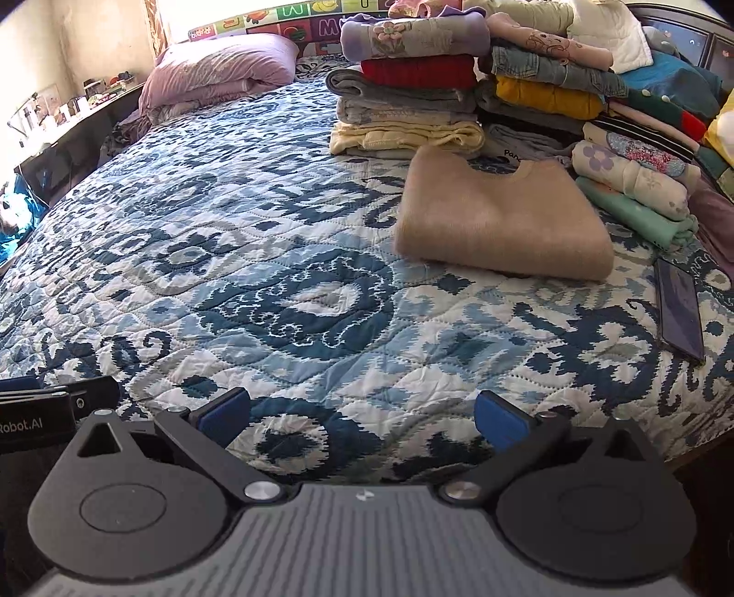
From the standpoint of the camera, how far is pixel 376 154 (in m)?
0.561

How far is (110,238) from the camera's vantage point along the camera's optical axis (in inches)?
18.71

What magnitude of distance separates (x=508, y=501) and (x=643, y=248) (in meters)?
0.499

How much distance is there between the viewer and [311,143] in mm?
621

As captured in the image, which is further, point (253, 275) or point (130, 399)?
point (253, 275)

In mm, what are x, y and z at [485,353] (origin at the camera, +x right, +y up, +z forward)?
(107, -37, 283)

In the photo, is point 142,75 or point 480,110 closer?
point 480,110

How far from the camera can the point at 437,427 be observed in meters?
0.256

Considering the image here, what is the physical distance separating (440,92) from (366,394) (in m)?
0.474

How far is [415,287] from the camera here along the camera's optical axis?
1.103 ft

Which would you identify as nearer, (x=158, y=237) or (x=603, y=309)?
(x=603, y=309)

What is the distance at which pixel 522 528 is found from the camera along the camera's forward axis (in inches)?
1.71

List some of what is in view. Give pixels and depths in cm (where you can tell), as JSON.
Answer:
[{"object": "cluttered shelf", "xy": [69, 109]}, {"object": "purple pillow", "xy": [220, 69], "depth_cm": 100.3}, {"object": "dark phone", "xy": [678, 307]}, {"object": "folded beige sweater", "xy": [499, 225], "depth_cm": 32.3}, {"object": "blue patterned quilt", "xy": [275, 256], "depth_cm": 39.0}]

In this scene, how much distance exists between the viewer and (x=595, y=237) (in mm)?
295

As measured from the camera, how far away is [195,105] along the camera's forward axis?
1.147 metres

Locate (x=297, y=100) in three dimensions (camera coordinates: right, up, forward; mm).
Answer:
(-214, 683, 950)

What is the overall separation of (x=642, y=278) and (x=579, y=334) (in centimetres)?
15.9

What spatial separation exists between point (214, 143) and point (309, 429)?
0.780 metres
